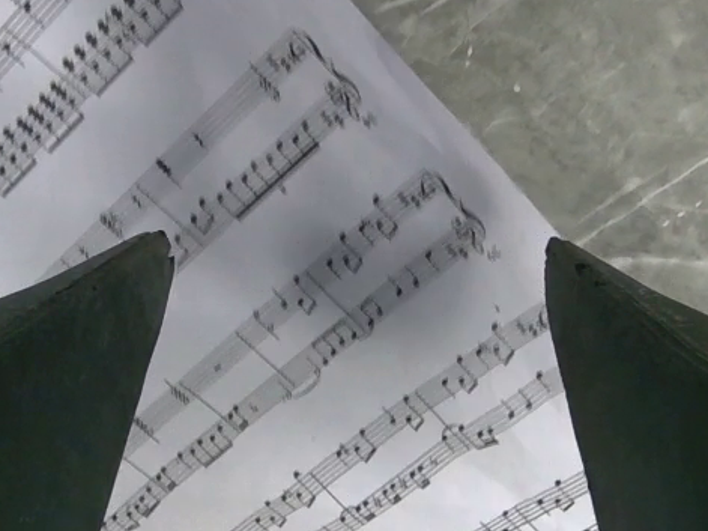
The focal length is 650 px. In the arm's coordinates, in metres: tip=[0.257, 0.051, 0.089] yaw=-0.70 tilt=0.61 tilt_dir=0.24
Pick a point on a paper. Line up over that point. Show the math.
Paper: pixel (93, 87)
Where the gripper would land: (273, 139)
Gap right in the picture ≈ -0.053 m
Gap up in the picture ≈ 0.022 m
Picture right, in the arm's axes = (cos(yaw), sin(yaw)) = (cos(-0.70), sin(-0.70)) = (0.765, -0.644)
Picture up, in the arm's axes = (-sin(yaw), cos(yaw)) = (0.644, 0.765)
Move = gap right × picture right + gap up × picture up = -0.053 × (0.765, -0.644) + 0.022 × (0.644, 0.765) = (-0.026, 0.051) m
Target = tip + move = (0.257, 0.051) + (-0.026, 0.051) = (0.231, 0.102) m
Length of the move = √((-0.026)² + 0.051²) = 0.057 m
Lined up before the move (within 0.02 m)? 0.057 ≥ 0.02, so no
